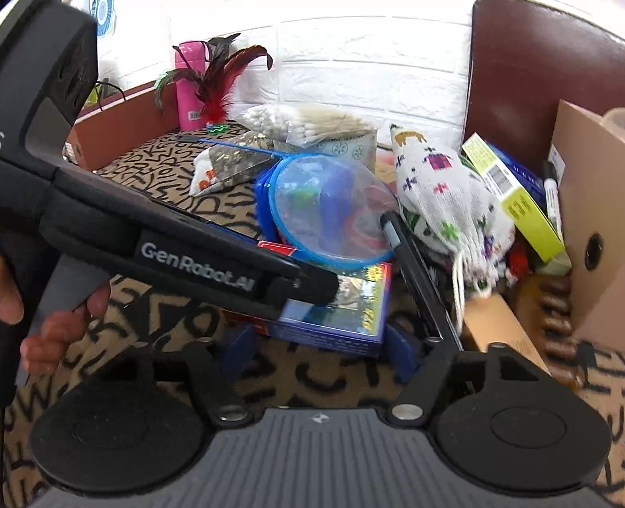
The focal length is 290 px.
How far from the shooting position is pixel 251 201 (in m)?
0.27

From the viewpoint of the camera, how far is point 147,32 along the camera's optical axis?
1.781 feet

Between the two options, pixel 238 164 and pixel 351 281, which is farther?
pixel 238 164

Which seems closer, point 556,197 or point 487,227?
point 487,227

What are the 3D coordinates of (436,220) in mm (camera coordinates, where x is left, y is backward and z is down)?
(-67, -151, -18)

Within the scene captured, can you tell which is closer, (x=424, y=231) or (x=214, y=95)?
(x=424, y=231)

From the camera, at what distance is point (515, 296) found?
0.16 meters

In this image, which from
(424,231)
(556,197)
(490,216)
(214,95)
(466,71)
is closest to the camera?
(490,216)

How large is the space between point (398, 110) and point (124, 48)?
33.92 inches

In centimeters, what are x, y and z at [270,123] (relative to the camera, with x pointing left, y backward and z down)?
(3.2, -20.8, -9.8)

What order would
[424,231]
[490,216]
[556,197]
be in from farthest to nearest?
[556,197] → [424,231] → [490,216]

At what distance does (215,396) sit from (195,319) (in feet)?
0.39

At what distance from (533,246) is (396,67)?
13.05 inches

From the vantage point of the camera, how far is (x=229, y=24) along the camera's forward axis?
43.9 centimetres

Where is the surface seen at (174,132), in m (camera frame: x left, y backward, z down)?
(0.285, -0.531, -0.249)

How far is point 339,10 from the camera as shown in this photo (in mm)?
340

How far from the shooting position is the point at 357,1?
318mm

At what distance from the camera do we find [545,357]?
121 mm

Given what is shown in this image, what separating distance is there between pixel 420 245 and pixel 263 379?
11.8cm

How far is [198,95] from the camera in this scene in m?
0.45

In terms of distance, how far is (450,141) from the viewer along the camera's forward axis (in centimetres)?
37.7

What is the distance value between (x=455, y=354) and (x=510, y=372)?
0.02m

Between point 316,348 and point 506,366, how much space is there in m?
0.10
